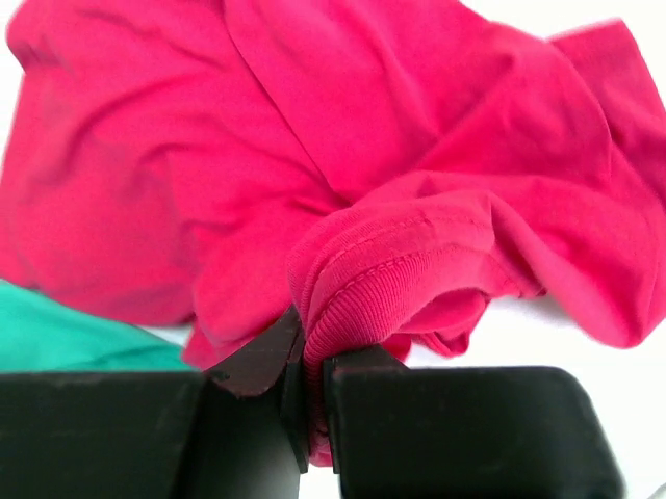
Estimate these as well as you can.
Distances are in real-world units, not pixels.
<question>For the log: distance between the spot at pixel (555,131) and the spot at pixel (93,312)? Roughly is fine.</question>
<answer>0.34 m</answer>
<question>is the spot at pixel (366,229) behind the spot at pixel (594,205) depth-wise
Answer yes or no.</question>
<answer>No</answer>
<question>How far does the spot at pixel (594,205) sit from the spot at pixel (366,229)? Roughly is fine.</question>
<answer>0.19 m</answer>
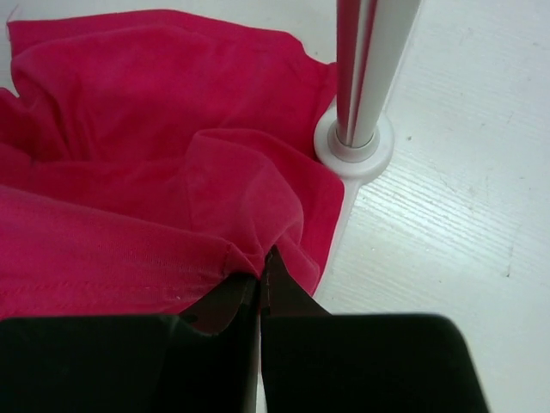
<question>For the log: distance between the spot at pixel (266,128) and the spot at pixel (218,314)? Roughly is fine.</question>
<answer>0.21 m</answer>
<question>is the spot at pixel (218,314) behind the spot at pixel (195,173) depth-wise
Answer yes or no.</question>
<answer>No</answer>
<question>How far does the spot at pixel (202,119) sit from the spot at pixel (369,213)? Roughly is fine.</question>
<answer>0.15 m</answer>
